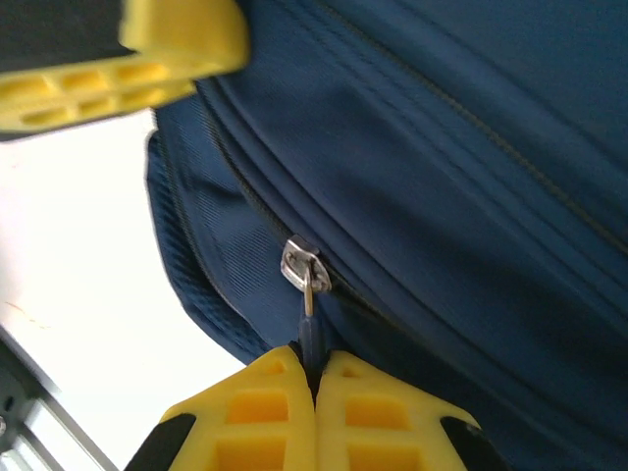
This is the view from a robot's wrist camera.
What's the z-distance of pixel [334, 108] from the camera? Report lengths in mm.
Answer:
About 101 mm.
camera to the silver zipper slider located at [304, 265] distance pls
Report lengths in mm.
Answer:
About 104 mm.
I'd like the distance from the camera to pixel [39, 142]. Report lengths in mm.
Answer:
About 263 mm.
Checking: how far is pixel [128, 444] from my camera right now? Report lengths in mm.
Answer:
About 224 mm.
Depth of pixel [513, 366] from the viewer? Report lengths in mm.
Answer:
About 90 mm.
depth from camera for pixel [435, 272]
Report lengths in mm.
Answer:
About 94 mm.
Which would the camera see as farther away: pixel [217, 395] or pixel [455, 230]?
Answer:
Pixel [455, 230].
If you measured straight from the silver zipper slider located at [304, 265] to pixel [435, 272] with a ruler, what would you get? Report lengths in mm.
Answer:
About 34 mm.
